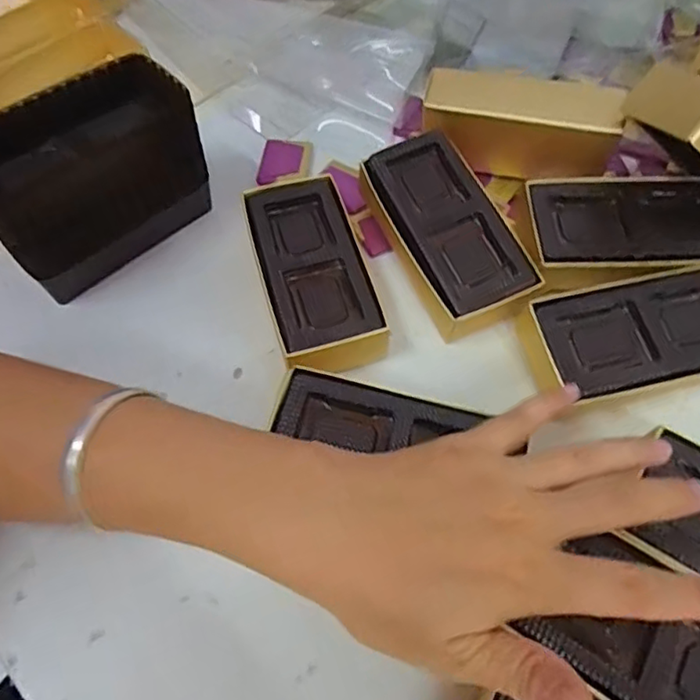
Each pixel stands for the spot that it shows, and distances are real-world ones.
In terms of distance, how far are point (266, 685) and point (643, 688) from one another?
0.471 ft

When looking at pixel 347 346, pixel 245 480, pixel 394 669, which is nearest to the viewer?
pixel 245 480

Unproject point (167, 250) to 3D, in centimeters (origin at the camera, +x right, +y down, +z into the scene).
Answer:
(-11.3, -6.3, 37.6)

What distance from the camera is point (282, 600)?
0.273 meters

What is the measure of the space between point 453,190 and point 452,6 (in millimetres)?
164

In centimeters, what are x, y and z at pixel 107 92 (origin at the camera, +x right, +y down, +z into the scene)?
(-13.4, -14.3, 32.9)

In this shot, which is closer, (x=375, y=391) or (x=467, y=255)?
(x=375, y=391)

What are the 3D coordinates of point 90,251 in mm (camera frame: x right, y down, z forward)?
(-141, -54, 330)

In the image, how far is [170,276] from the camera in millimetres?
361

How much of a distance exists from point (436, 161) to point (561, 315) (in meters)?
0.110

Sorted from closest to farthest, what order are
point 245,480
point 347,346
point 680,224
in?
1. point 245,480
2. point 347,346
3. point 680,224

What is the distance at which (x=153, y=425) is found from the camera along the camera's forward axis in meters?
0.236

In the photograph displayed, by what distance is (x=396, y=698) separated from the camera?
0.255 m

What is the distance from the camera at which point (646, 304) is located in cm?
30.9

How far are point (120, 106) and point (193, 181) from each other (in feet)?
0.183

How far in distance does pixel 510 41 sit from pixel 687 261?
0.199 m

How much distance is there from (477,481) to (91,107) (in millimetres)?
282

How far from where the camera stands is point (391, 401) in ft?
0.935

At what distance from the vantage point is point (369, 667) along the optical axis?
0.261 metres

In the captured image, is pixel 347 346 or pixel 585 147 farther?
pixel 585 147

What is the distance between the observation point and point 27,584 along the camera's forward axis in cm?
28.0

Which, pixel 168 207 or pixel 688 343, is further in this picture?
pixel 168 207

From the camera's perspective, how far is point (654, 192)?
34.5 cm
